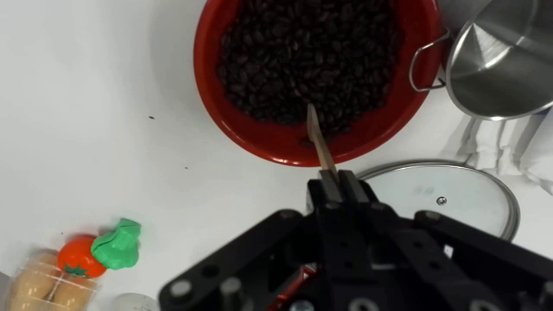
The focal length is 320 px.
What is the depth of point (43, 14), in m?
0.25
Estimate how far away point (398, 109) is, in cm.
25.3
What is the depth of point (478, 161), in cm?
29.4
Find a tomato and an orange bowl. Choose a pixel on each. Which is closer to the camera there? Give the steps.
Tomato: at (78, 253), depth ≈ 39.8 cm
Orange bowl: at (255, 144), depth ≈ 26.6 cm
Depths: 26.6 < 39.8
Closer: orange bowl
